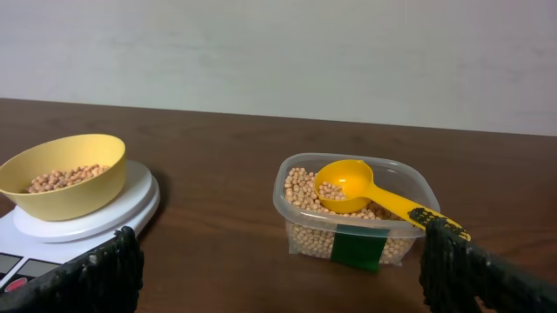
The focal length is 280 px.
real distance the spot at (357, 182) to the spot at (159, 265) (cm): 22.6
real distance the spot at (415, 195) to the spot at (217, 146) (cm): 32.3
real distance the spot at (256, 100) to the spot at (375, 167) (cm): 35.0
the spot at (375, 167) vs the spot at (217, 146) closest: spot at (375, 167)
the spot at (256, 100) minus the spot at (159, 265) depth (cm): 33.0
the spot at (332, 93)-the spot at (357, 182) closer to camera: spot at (357, 182)
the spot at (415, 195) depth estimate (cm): 30.4
